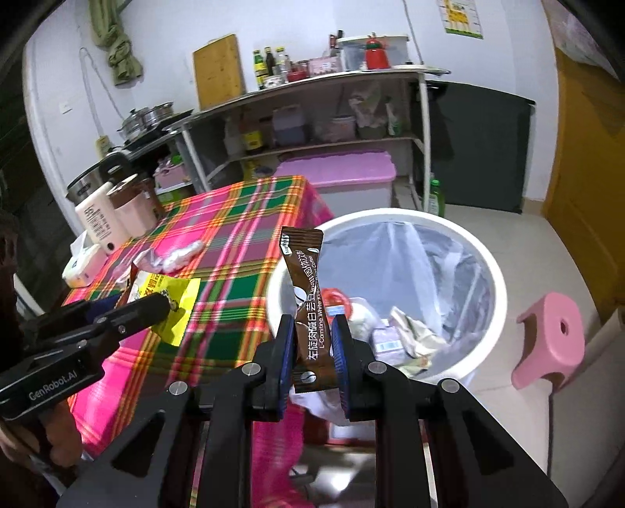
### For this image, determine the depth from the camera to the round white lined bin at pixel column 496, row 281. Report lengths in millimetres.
182 millimeters

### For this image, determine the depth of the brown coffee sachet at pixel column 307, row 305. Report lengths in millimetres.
116 millimeters

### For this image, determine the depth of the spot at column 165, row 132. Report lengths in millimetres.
885 millimeters

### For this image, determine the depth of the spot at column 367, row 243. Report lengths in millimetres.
322 millimeters

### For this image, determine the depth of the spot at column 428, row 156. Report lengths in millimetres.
769 millimeters

